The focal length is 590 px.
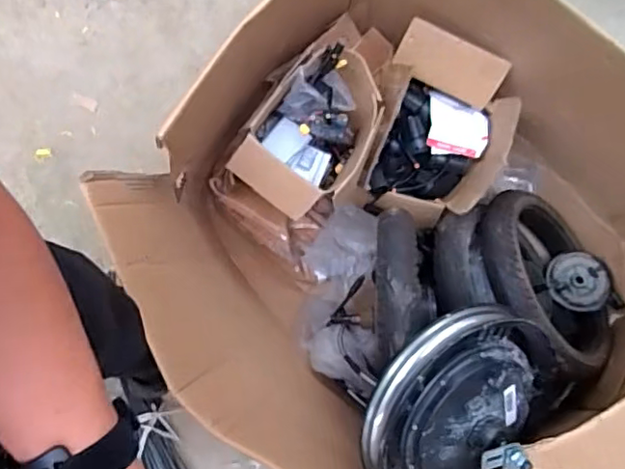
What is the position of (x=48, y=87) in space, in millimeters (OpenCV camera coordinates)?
(-610, -340, 1361)

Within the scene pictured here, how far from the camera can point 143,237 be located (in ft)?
2.909

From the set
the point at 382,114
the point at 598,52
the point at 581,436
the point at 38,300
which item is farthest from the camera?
the point at 382,114

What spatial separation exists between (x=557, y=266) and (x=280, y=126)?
63.1 centimetres

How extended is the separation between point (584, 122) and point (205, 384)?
0.777 meters

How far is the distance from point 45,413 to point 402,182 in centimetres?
93.4

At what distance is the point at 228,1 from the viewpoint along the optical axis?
4.558 ft

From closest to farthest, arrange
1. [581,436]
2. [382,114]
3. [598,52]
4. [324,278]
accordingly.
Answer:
[581,436] → [598,52] → [382,114] → [324,278]

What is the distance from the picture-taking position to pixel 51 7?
139.8cm

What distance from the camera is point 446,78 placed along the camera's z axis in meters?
1.115

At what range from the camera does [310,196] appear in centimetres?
99.0

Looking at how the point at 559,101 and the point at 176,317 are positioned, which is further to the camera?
the point at 559,101

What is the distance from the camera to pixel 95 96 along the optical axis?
1350mm

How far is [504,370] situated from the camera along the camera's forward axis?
80.7 centimetres

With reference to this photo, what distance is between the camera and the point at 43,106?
1349 millimetres

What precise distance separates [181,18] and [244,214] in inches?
20.68

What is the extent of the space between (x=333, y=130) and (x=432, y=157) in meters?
0.226

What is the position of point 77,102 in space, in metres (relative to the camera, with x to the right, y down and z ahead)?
(-0.538, -0.302, 1.351)

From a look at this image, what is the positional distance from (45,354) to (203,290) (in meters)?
0.696

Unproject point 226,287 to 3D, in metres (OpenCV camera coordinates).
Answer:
(-0.160, 0.097, 1.097)

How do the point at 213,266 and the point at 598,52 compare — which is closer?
the point at 598,52

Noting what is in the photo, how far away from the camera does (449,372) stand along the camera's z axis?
771 mm

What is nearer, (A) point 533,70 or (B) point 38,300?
(B) point 38,300
